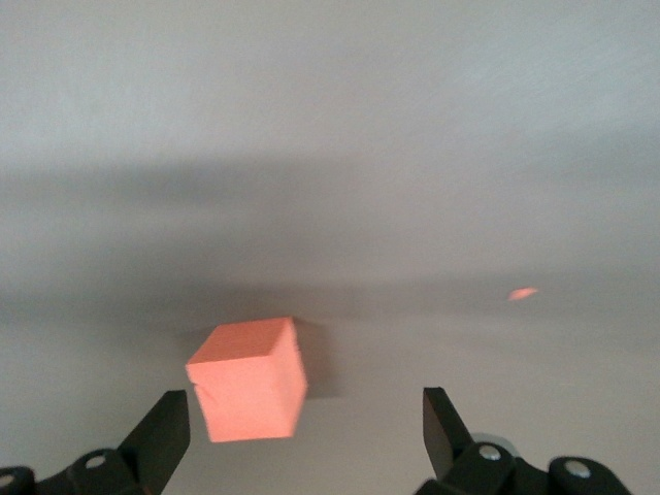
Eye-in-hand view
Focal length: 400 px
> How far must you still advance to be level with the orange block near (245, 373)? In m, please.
Looks like 0.074 m.
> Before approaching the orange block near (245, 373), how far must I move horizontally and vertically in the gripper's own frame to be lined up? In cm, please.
It's 4.1 cm to the left and 2.4 cm down.
